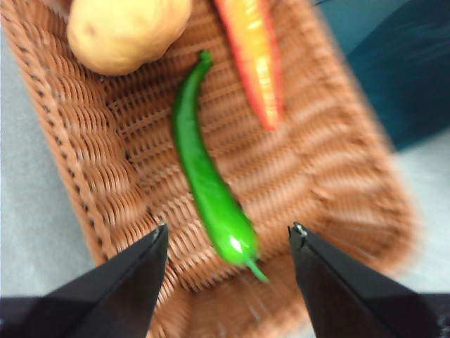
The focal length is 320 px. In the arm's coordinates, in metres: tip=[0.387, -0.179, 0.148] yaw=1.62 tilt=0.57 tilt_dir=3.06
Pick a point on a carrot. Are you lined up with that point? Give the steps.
Carrot: pixel (257, 56)
Spot straight below the gripper: (220, 241)
Gap right in the picture ≈ 0.026 m
Gap up in the picture ≈ 0.131 m
Picture right, in the arm's axes = (cos(yaw), sin(yaw)) = (cos(1.62), sin(1.62)) = (-0.049, 0.999)
Picture up, in the arm's axes = (-sin(yaw), cos(yaw)) = (-0.999, -0.049)
Move = gap right × picture right + gap up × picture up = 0.026 × (-0.049, 0.999) + 0.131 × (-0.999, -0.049) = (-0.132, 0.020) m
Goal = tip + move = (0.387, -0.179) + (-0.132, 0.020) = (0.255, -0.159) m
Distance to move = √((-0.132)² + 0.020²) = 0.134 m
Lined up (within 0.02 m)? 0.134 ≥ 0.02, so no
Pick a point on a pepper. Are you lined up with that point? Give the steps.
Pepper: pixel (207, 177)
Spot straight below the gripper: (220, 241)
Gap right in the picture ≈ -0.009 m
Gap up in the picture ≈ 0.043 m
Picture right, in the arm's axes = (cos(yaw), sin(yaw)) = (cos(1.62), sin(1.62)) = (-0.049, 0.999)
Picture up, in the arm's axes = (-sin(yaw), cos(yaw)) = (-0.999, -0.049)
Move = gap right × picture right + gap up × picture up = -0.009 × (-0.049, 0.999) + 0.043 × (-0.999, -0.049) = (-0.043, -0.011) m
Goal = tip + move = (0.387, -0.179) + (-0.043, -0.011) = (0.344, -0.190) m
Distance to move = √((-0.043)² + (-0.011)²) = 0.044 m
Lined up (within 0.02 m)? 0.044 ≥ 0.02, so no
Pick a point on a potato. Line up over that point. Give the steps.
Potato: pixel (123, 31)
Spot straight below the gripper: (220, 241)
Gap right in the picture ≈ -0.064 m
Gap up in the picture ≈ 0.133 m
Picture right, in the arm's axes = (cos(yaw), sin(yaw)) = (cos(1.62), sin(1.62)) = (-0.049, 0.999)
Picture up, in the arm's axes = (-sin(yaw), cos(yaw)) = (-0.999, -0.049)
Move = gap right × picture right + gap up × picture up = -0.064 × (-0.049, 0.999) + 0.133 × (-0.999, -0.049) = (-0.130, -0.070) m
Goal = tip + move = (0.387, -0.179) + (-0.130, -0.070) = (0.257, -0.249) m
Distance to move = √((-0.130)² + (-0.070)²) = 0.148 m
Already lined up (within 0.02 m)? 0.148 ≥ 0.02, so no
